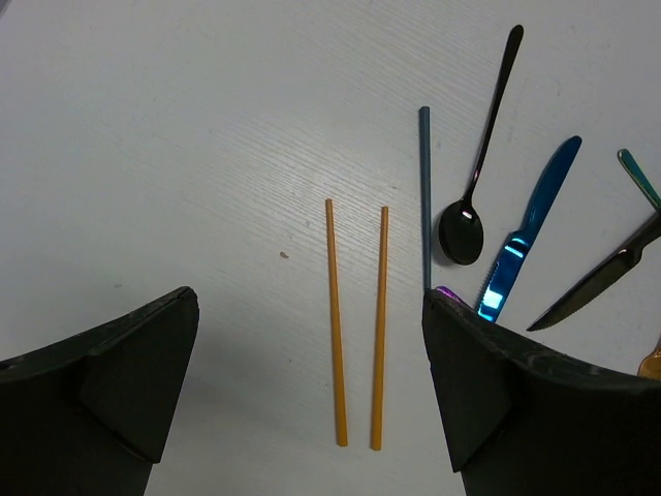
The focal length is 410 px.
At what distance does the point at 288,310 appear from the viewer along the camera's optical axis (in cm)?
30.6

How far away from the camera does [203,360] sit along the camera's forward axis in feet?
0.972

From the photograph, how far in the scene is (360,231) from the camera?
0.315m

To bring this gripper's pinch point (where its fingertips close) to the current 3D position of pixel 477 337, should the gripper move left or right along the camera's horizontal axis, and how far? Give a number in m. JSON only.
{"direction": "right", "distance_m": 0.042}

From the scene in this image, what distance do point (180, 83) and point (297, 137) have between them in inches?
3.73

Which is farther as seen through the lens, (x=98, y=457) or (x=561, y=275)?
(x=561, y=275)

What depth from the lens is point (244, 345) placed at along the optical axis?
0.987 feet

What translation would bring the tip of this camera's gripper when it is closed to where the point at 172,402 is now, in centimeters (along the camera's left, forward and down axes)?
(4.2, -2.2, 3.1)

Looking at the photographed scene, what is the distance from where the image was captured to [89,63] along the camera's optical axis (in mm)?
288

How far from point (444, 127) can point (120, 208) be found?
25.6 cm

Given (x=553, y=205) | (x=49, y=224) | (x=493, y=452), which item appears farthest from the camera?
(x=553, y=205)

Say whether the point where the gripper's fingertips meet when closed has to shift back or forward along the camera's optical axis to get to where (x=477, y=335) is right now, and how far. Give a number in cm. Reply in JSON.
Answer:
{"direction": "back", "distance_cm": 5.3}

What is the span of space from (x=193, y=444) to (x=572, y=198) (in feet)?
1.192

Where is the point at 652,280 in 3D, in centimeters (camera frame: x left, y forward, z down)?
(-29.1, 35.4, 2.5)

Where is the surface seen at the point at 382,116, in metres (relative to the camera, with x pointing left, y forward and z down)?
(-0.047, 0.319, -0.107)

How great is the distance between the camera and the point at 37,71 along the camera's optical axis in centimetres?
28.3

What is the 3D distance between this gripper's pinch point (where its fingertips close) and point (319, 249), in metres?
0.162

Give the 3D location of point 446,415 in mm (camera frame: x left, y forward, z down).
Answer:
(-37, 119, 48)

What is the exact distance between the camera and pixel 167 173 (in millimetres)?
295

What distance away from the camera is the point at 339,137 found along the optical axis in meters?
0.314

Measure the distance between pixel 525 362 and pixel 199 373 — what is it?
0.857 ft

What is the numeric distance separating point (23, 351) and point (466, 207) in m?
0.341

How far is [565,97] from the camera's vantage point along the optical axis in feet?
1.127

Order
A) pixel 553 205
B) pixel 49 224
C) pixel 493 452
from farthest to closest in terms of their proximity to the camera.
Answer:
pixel 553 205, pixel 49 224, pixel 493 452

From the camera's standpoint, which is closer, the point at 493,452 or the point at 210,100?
the point at 493,452

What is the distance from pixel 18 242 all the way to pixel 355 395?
267 millimetres

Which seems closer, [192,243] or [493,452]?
[493,452]
